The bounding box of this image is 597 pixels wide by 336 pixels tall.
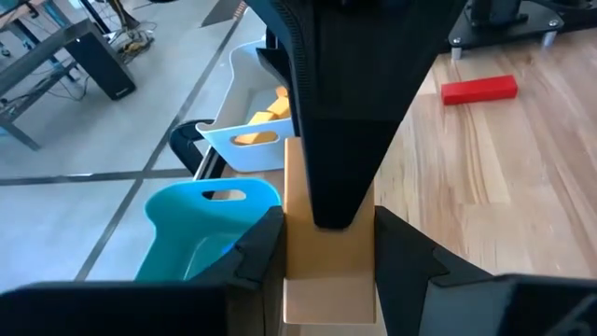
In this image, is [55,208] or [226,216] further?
[55,208]

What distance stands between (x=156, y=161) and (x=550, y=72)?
200.4 centimetres

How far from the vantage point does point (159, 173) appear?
183.8 centimetres

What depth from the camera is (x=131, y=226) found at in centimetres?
160.0

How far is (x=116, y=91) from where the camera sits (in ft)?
8.910

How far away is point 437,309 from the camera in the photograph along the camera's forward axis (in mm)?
60

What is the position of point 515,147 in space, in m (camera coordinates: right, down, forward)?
(0.212, -0.023, 0.296)

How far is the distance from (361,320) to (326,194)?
0.130 ft

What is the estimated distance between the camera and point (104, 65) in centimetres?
257.5

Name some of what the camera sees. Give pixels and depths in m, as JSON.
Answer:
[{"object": "white bin", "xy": [244, 140], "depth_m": 0.347}, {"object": "orange block", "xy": [328, 281], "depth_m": 0.090}]

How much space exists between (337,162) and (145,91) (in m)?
3.009

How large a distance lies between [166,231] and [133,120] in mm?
2437

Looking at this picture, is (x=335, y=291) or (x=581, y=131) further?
(x=581, y=131)

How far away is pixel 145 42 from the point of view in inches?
132.55

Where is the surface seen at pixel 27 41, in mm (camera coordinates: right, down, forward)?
(-2630, -1246, 2885)

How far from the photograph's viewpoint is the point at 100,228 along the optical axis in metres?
1.664

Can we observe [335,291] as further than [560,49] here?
No

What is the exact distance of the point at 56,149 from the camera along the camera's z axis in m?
2.430
